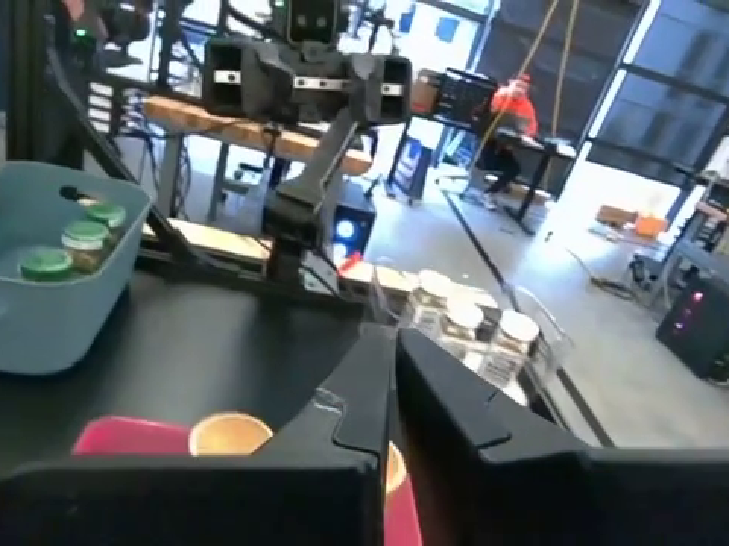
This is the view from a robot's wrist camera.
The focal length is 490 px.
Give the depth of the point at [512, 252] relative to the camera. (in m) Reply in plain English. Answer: The point at [512, 252] sits 3.93 m from the camera.
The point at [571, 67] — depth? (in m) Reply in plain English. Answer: The camera is separated from the point at [571, 67] by 4.29 m.
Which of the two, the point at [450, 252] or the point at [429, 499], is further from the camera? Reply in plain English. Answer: Given the point at [450, 252] and the point at [429, 499], the farther one from the lens is the point at [450, 252].
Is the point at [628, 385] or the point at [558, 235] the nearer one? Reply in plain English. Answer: Between the point at [628, 385] and the point at [558, 235], the one closer to the camera is the point at [628, 385].
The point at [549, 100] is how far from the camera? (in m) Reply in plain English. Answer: The scene depth at the point at [549, 100] is 4.40 m.
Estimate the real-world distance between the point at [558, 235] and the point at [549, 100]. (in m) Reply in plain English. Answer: Measured point to point, the point at [558, 235] and the point at [549, 100] are 1.20 m apart.
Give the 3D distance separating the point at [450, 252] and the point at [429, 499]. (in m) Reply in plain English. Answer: The actual distance between the point at [450, 252] and the point at [429, 499] is close to 3.45 m.
